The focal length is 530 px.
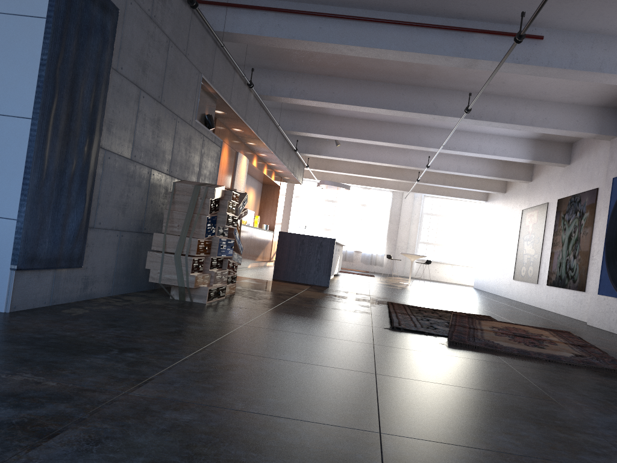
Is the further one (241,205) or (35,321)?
(241,205)

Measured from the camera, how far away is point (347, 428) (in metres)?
2.22

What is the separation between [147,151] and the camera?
552cm

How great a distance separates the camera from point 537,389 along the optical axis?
139 inches

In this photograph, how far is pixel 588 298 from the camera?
34.4ft

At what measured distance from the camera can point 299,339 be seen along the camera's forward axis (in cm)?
416

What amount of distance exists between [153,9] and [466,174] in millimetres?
11934

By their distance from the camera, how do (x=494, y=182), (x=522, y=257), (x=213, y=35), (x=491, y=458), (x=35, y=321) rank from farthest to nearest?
(x=494, y=182) → (x=522, y=257) → (x=213, y=35) → (x=35, y=321) → (x=491, y=458)

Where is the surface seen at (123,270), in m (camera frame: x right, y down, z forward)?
(-2.08, 0.27, 5.34)

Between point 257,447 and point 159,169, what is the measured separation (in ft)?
15.1

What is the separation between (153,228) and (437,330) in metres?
3.31

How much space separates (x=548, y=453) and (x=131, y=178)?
4.43 m

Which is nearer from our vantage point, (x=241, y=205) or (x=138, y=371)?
(x=138, y=371)

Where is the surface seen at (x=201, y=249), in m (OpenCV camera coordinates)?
(-1.35, 0.07, 5.56)

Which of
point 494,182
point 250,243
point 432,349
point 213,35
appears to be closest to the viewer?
point 432,349

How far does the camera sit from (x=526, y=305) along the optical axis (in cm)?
1339

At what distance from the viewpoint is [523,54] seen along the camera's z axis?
22.9 feet

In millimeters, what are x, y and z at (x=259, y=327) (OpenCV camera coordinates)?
(-601, 707, 4471)

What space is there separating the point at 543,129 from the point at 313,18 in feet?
16.7

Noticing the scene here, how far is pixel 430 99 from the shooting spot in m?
9.91

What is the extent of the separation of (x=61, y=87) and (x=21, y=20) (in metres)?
0.49

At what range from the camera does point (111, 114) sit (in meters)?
4.69

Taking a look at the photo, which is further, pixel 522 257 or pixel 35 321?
pixel 522 257
